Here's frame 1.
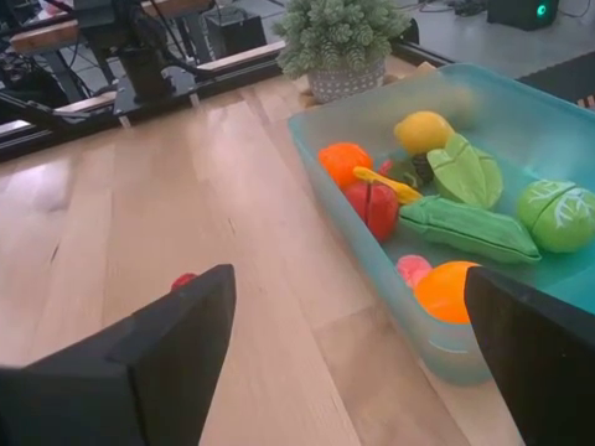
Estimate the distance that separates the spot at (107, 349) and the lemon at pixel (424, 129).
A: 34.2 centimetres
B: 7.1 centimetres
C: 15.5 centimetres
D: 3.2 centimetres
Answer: A
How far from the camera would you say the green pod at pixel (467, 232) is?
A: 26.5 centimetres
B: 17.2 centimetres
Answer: A
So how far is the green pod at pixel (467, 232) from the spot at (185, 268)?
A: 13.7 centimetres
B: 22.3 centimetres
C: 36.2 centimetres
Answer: B
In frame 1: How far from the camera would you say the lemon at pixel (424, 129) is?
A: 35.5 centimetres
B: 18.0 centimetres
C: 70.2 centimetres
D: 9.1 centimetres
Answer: A
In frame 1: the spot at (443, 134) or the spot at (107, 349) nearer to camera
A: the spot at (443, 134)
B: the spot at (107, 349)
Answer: B
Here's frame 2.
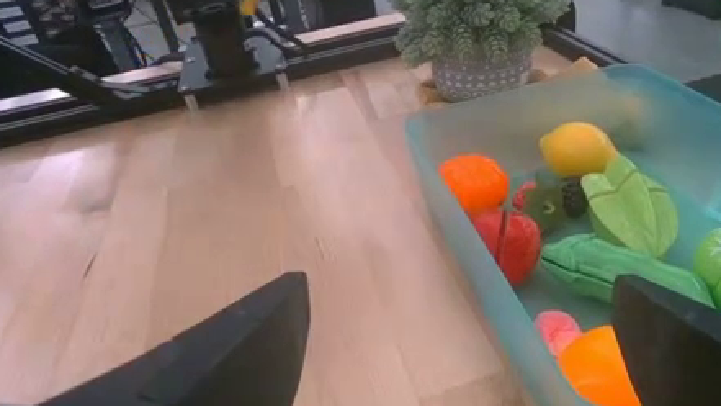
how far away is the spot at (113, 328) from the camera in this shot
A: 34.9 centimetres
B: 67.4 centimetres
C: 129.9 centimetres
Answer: A
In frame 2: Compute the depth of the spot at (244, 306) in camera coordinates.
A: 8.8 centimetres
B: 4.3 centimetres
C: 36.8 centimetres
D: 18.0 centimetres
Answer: A
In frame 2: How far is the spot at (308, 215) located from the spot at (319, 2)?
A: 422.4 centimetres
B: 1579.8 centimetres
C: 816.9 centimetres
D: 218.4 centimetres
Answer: D
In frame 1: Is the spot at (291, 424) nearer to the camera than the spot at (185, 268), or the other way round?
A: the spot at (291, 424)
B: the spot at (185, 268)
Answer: A
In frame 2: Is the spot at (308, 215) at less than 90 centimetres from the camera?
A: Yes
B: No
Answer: A
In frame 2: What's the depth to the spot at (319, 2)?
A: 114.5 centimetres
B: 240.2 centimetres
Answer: B
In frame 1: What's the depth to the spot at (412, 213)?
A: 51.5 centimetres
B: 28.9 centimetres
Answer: B
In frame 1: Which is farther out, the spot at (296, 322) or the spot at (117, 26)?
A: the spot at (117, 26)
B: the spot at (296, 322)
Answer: A
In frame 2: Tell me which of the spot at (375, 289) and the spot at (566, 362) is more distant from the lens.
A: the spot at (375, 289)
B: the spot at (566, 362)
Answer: A
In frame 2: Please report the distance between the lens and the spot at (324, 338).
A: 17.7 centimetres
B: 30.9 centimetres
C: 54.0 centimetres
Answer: B
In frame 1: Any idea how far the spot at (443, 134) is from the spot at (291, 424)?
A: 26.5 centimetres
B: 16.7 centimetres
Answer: A
